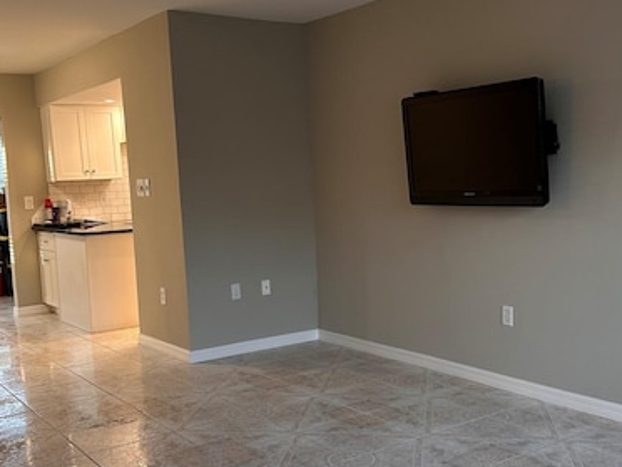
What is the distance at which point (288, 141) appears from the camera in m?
5.36

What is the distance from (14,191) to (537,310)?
17.6 feet

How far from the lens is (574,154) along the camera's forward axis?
11.7 ft

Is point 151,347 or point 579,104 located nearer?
point 579,104

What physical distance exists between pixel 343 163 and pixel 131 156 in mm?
1642

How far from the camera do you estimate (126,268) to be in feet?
20.7

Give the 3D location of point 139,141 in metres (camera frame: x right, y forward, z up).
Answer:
(-1.27, 5.35, 0.68)

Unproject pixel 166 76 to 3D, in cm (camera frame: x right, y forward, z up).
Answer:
(-97, 489, 106)

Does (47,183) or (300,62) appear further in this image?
(47,183)

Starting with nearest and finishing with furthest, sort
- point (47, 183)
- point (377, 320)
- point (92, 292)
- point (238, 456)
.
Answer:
point (238, 456) < point (377, 320) < point (92, 292) < point (47, 183)

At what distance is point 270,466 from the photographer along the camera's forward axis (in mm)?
3147

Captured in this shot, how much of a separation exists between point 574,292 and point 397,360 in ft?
4.95

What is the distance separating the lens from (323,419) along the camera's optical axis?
372 centimetres

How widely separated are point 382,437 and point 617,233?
1.50 meters

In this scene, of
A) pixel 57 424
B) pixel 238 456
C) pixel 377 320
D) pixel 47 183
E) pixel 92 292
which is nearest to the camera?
pixel 238 456

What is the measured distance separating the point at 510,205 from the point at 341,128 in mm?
1718

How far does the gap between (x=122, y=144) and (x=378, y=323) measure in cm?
368

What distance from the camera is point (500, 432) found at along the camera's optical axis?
3410mm

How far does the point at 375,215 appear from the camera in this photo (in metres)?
4.92

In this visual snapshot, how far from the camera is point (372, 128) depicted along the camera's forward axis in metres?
4.87

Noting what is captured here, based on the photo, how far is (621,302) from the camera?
11.2ft

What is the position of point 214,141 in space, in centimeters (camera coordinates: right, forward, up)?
(-67, 502, 64)

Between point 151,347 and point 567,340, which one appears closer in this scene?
point 567,340
